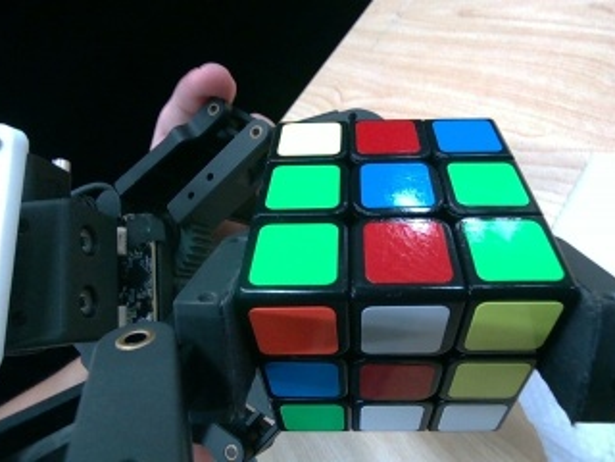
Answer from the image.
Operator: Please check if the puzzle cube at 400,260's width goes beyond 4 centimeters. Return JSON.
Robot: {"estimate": true}
